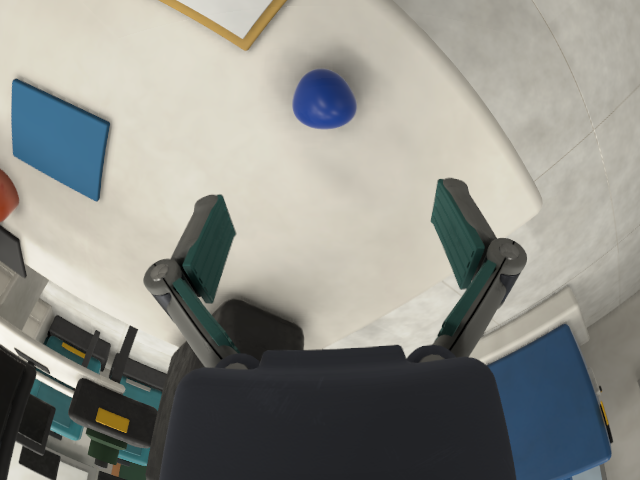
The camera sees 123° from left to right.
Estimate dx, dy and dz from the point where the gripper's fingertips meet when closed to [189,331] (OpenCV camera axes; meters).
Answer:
(-0.047, 0.045, -0.049)

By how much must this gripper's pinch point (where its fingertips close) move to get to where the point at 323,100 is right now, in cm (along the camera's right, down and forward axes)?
(-0.2, -10.3, 10.0)

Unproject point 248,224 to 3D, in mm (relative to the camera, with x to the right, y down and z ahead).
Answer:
(-99, -21, 405)

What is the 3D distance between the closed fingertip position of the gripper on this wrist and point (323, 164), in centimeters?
21.8

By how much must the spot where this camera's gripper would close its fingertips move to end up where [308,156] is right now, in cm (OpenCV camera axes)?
(-1.8, -8.0, 19.8)

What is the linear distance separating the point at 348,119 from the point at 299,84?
0.182ft

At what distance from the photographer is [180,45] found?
0.238m

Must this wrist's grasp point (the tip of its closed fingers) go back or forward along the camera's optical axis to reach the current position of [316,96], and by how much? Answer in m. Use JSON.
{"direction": "forward", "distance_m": 0.100}

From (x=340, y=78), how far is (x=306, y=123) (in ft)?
0.174

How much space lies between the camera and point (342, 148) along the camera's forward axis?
12.83 inches

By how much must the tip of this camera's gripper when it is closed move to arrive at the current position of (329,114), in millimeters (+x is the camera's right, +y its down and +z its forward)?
(3, -93, 107)

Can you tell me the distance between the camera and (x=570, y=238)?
142.4 centimetres

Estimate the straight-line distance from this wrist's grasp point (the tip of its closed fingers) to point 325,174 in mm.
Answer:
223

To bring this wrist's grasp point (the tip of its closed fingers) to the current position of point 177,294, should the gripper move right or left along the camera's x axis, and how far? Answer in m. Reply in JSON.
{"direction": "left", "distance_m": 0.052}

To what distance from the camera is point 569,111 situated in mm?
905

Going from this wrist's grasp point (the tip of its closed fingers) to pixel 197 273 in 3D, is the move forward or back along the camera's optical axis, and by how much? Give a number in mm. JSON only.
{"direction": "back", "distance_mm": 33}

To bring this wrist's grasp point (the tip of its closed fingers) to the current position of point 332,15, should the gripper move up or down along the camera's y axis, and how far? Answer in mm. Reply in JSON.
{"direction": "up", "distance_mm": 195}

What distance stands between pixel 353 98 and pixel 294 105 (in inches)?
2.16

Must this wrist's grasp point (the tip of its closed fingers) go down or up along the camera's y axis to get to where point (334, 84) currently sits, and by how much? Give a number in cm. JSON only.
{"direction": "up", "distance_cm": 12.0}

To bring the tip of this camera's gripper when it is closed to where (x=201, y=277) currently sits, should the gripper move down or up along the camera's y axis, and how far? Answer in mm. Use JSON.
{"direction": "down", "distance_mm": 30}
